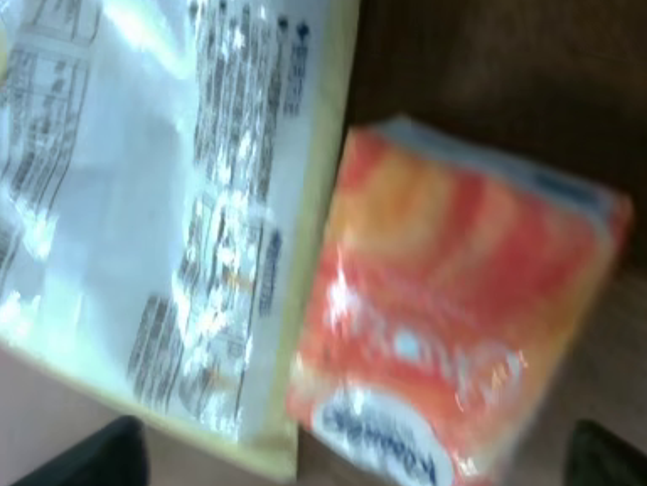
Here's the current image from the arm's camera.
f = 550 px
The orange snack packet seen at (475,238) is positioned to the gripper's right.
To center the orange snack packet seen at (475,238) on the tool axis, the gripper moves 2.2 centimetres to the right and 3.2 centimetres up.
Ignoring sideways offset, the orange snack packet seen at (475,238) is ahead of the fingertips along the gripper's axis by 1.6 centimetres.
